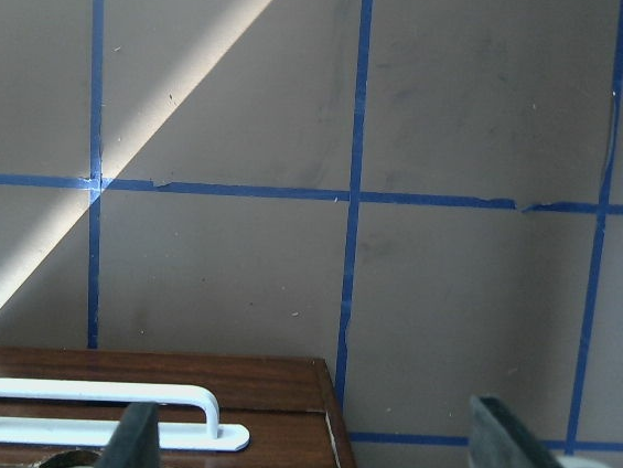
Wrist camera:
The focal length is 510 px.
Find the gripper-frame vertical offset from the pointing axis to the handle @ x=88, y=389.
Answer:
65 millimetres down.
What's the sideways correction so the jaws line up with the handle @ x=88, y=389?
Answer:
131 millimetres left.
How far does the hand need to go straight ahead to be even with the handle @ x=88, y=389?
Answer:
~160 millimetres.
